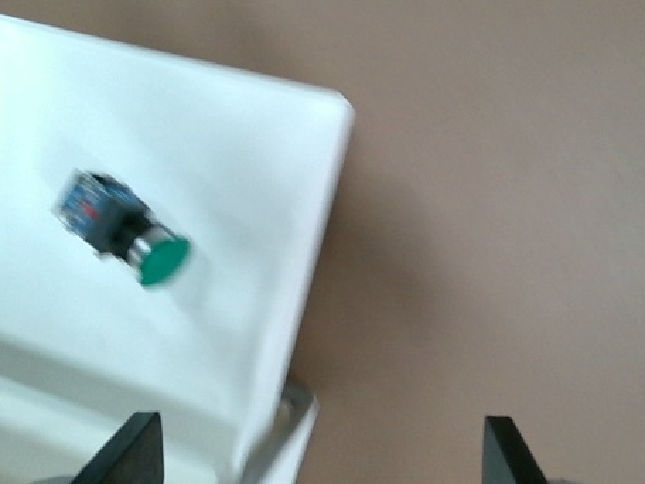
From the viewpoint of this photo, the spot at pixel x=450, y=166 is 38.7 centimetres away.
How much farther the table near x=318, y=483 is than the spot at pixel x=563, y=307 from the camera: 6.0 centimetres.
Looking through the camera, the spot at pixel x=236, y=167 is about 35.0 centimetres away.
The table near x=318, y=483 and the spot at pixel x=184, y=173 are 26.1 centimetres apart.
